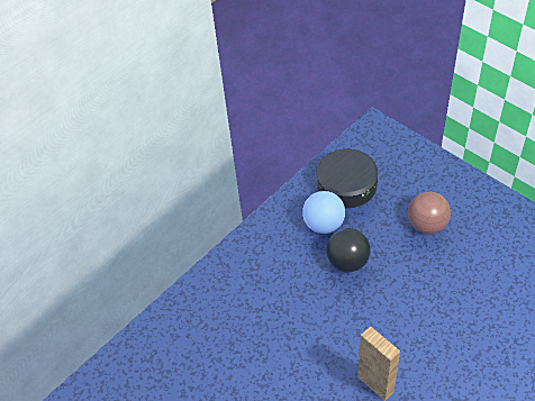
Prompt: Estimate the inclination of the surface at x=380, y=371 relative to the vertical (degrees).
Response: 0

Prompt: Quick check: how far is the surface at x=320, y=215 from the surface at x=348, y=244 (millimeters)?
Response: 62

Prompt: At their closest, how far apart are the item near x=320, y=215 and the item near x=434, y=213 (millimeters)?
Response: 84

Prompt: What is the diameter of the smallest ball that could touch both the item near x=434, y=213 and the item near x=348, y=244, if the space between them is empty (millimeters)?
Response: 68

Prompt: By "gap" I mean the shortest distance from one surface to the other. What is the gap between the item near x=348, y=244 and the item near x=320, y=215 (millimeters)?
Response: 12

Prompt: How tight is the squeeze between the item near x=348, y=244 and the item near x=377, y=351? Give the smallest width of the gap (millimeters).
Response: 125

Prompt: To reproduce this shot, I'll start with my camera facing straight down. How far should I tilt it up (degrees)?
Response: 38

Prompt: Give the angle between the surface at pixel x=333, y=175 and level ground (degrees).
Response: 0

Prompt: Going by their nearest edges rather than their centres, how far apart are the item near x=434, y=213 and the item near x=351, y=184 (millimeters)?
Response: 58

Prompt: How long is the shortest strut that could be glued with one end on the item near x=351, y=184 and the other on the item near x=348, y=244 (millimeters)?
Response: 58

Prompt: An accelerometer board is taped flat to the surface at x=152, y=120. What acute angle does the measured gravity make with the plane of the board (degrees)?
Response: 0

